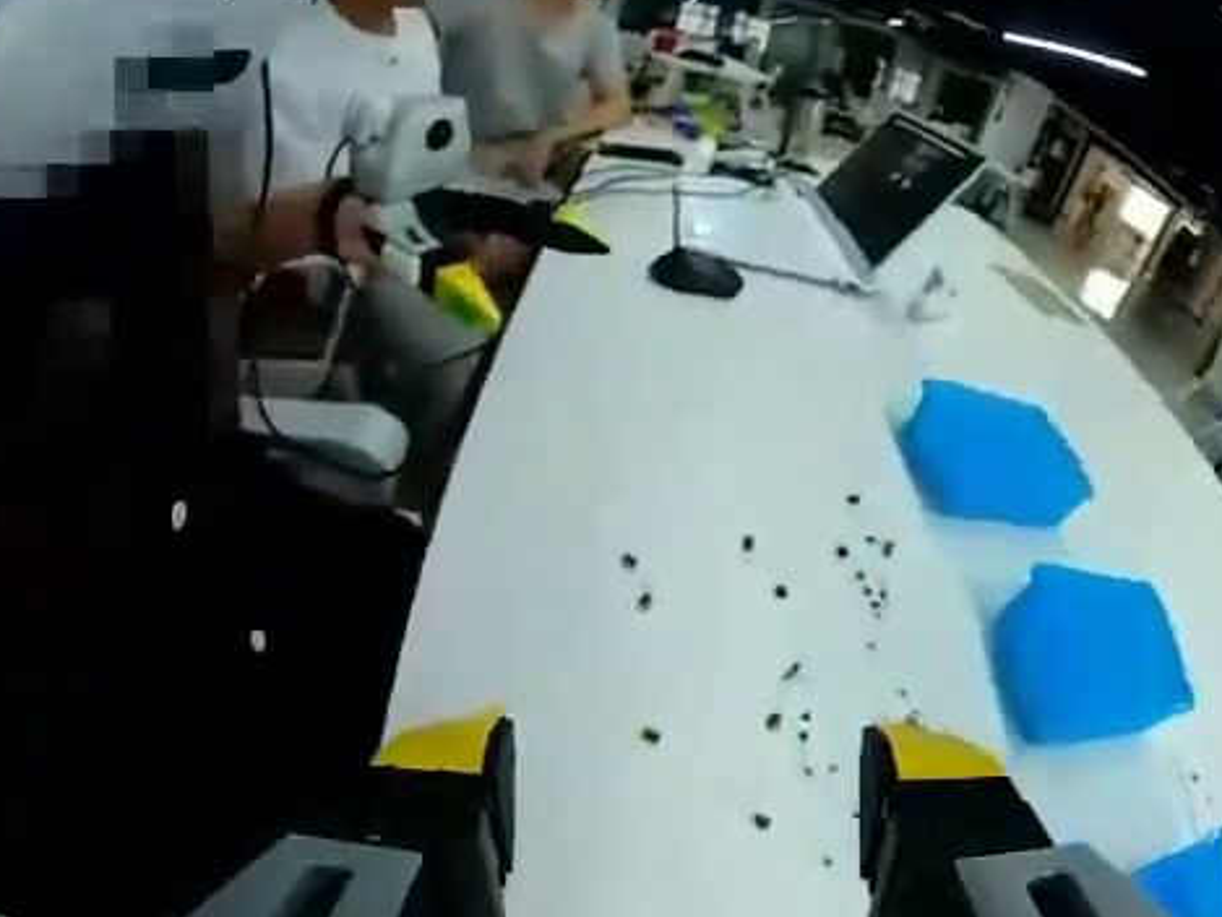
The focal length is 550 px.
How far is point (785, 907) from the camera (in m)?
0.195
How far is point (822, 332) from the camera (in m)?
0.568
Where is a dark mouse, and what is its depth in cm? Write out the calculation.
Pixel: (686, 269)
Edges: (656, 263), (742, 284)
Apparent size = √((742 - 656)² + (284 - 263)²) = 89 px
True size ≈ 9.4 cm
Depth = focal length · true size / apparent size = 550 · 9.4 / 89 = 58.1 cm
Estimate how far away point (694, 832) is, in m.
0.217
